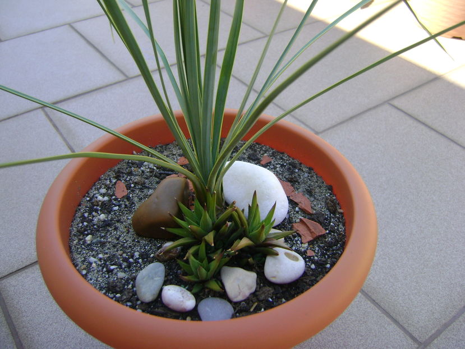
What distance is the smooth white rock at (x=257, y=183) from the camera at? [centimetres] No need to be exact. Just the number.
70
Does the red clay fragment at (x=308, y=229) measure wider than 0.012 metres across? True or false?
True
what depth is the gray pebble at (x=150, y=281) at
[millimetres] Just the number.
644
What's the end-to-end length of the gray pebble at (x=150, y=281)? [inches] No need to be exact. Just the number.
2
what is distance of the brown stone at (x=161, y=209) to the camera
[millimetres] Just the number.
679
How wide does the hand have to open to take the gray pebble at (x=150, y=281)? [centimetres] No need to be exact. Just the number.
3
